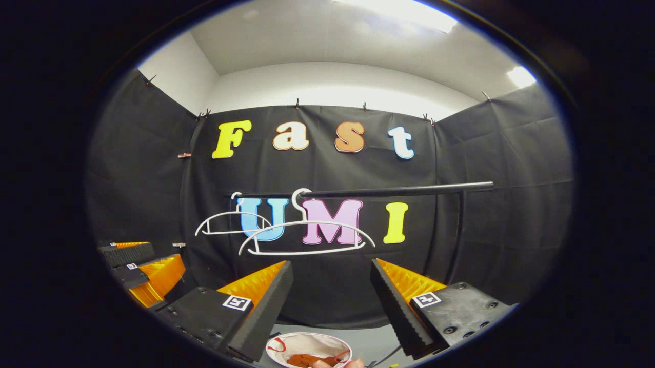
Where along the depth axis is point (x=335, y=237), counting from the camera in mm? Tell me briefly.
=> The estimated depth of point (x=335, y=237) from the camera is 890 millimeters.
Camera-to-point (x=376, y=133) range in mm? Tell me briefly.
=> Point (x=376, y=133) is at a depth of 1084 millimeters.
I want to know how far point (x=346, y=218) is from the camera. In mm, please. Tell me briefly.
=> From the lens, point (x=346, y=218) is about 927 millimeters away.
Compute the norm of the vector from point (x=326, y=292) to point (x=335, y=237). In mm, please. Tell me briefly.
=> Point (x=335, y=237) lies at a distance from point (x=326, y=292) of about 449 millimeters.
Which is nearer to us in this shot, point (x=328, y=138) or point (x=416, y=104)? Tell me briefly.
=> Of the two, point (x=328, y=138) and point (x=416, y=104), the one nearest the camera is point (x=328, y=138).
